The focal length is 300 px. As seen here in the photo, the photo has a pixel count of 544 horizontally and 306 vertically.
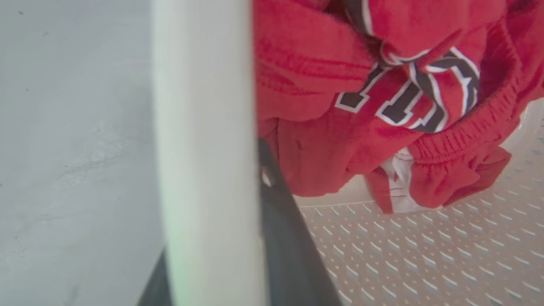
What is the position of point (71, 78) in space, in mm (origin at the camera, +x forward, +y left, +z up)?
(181, 130, 48)

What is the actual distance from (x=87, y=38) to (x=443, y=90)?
8.28 inches

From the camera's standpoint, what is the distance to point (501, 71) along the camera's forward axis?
15.9 cm

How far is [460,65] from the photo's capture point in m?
0.140

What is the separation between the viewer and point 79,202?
7.85 inches

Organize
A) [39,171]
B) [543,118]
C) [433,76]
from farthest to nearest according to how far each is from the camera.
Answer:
[543,118], [39,171], [433,76]

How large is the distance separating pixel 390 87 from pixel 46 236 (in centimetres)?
24.1

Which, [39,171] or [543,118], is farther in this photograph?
[543,118]

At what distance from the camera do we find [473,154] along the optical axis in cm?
17.3

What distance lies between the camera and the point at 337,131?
0.554 feet

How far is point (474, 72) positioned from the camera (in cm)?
14.6

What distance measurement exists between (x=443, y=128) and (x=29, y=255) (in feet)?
0.916

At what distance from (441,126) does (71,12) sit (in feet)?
0.760

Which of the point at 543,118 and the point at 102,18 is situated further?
the point at 543,118

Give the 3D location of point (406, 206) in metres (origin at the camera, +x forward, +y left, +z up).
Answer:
(0.241, -0.102, -0.040)

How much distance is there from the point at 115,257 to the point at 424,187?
0.214 meters

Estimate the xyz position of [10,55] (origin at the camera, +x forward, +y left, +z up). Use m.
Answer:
(0.171, 0.166, 0.062)

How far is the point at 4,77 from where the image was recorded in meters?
0.171

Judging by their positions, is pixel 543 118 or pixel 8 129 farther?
pixel 543 118

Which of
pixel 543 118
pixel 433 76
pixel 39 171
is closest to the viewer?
pixel 433 76

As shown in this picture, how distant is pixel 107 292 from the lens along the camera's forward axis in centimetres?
22.7

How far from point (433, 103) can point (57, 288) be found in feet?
0.911

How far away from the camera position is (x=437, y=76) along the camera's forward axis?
14.0cm
